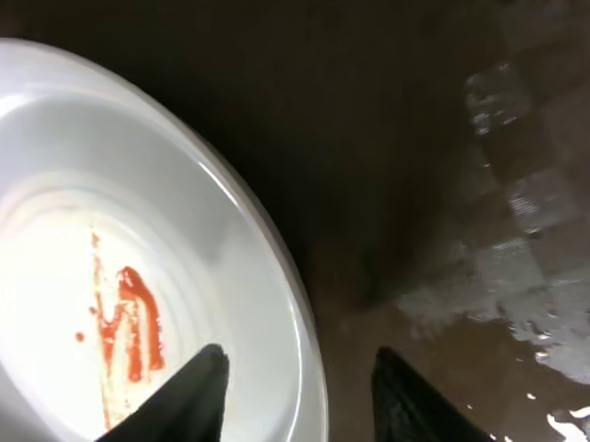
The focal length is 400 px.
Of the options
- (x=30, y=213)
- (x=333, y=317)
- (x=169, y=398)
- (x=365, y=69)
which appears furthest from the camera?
(x=30, y=213)

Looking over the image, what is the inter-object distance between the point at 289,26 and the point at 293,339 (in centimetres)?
8.7

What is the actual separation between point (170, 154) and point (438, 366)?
0.097 m

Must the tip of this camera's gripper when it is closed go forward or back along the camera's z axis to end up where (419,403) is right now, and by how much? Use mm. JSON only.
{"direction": "back", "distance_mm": 30}

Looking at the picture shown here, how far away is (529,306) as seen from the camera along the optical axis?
96mm

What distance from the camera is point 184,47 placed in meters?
0.109

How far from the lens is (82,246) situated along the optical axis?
14.3 centimetres

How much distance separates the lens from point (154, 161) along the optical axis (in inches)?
4.78

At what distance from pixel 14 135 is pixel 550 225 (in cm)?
16.9

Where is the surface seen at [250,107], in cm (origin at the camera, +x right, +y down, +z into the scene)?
(-1.2, -3.1, 10.7)

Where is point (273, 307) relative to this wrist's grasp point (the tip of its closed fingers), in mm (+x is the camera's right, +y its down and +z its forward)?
(-7, -8, 26)

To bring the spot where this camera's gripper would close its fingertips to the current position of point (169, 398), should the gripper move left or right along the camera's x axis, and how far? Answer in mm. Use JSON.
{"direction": "left", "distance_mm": 21}

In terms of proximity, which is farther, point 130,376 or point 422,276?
point 130,376

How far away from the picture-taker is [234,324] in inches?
5.03

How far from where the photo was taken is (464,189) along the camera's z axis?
0.310 ft

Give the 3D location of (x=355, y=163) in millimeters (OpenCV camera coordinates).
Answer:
(16, -15, 102)

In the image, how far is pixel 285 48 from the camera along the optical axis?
100 mm

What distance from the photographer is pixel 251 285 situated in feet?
0.398

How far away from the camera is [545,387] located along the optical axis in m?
0.100

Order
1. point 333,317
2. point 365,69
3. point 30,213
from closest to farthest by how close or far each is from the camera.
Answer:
point 365,69, point 333,317, point 30,213

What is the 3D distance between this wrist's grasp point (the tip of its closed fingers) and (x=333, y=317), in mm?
24

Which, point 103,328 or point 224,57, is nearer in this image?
point 224,57

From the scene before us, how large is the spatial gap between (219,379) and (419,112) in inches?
3.02

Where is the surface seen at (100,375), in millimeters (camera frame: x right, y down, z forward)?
(-78, 61, 158)

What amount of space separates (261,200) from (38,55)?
83 millimetres

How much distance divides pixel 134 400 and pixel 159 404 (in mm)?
107
